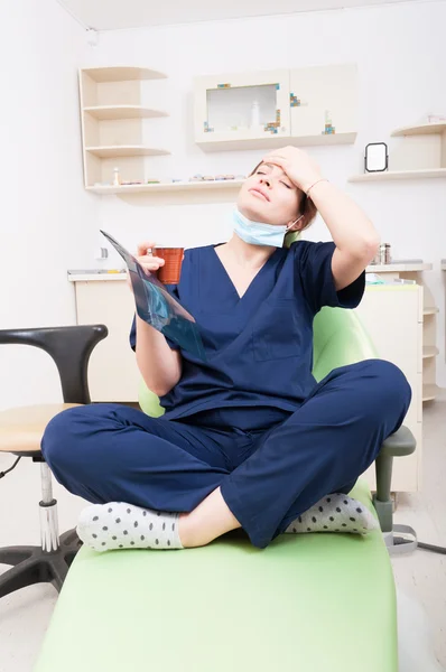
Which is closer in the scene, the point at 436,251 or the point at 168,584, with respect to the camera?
the point at 168,584

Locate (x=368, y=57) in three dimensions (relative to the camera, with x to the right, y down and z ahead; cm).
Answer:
(88, -169, 361)

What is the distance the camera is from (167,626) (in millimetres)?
815

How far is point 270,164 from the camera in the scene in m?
1.30

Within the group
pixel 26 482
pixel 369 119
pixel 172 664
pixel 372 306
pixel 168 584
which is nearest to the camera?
pixel 172 664

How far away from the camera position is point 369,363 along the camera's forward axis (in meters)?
1.02

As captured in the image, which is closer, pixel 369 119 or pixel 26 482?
pixel 26 482

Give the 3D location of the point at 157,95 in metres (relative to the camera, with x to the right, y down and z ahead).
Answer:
(-0.42, -1.55, 3.82)

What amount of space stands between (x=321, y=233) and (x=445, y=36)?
136cm

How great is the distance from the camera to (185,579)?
899 mm

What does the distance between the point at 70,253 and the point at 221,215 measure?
1.00 metres

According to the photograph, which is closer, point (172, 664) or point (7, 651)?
point (172, 664)

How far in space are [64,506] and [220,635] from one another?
1.49 m

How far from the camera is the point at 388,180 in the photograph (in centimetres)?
366

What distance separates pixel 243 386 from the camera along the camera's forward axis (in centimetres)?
120

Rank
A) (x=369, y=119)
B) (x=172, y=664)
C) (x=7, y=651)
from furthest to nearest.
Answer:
(x=369, y=119), (x=7, y=651), (x=172, y=664)

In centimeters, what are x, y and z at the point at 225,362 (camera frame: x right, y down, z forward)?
(1, 5, 122)

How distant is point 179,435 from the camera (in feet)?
3.76

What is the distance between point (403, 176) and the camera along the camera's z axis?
3.57 metres

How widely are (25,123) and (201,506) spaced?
2524 millimetres

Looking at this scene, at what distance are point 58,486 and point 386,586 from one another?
181 cm

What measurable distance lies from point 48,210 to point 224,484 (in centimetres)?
254

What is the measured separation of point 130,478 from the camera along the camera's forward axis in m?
0.98
